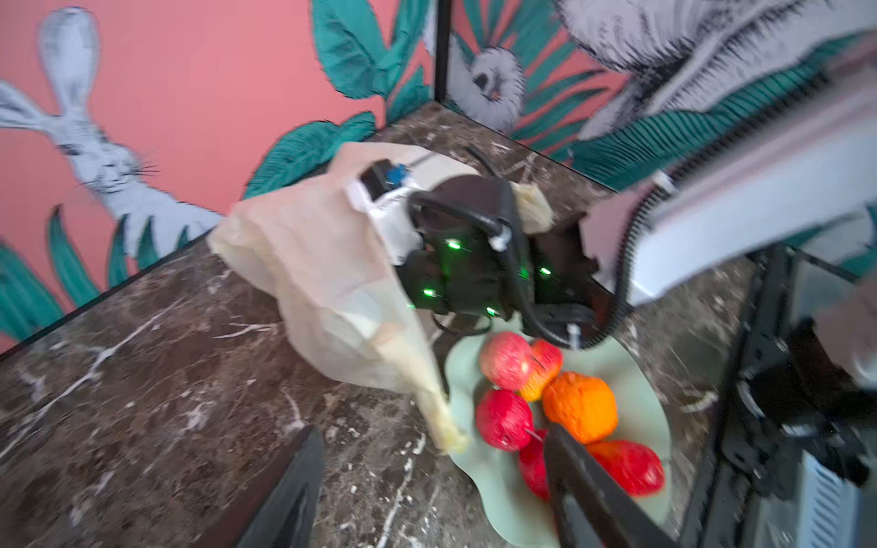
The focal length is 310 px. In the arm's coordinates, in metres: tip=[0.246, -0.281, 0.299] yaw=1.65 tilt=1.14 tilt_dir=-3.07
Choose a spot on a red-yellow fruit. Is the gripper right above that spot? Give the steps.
Red-yellow fruit: pixel (504, 360)
Going straight down, the gripper lands at: (422, 498)
Error right in the image ≈ 0.083 m
Error up in the image ≈ 0.107 m
Image right, in the arm's axes = (cos(yaw), sin(yaw)) = (cos(1.65), sin(1.65)) = (-0.079, 0.997)
Image up, in the arm's axes = (-sin(yaw), cos(yaw)) = (-0.997, -0.079)
Move = error right · image right + error up · image up = 0.083 · (-0.079, 0.997) + 0.107 · (-0.997, -0.079) = (-0.113, 0.074) m
New position = tip + move = (0.246, -0.281) + (-0.113, 0.074) = (0.133, -0.207) m
Length of the move = √((-0.113)² + 0.074²) = 0.135 m
Lined up (within 0.02 m)? 0.135 ≥ 0.02, so no
